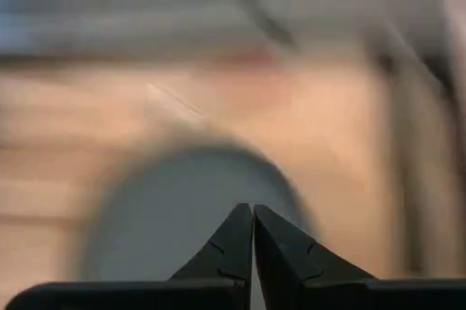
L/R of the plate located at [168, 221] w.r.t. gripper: left
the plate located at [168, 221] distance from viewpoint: 13 inches
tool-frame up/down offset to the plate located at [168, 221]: down by 5 inches
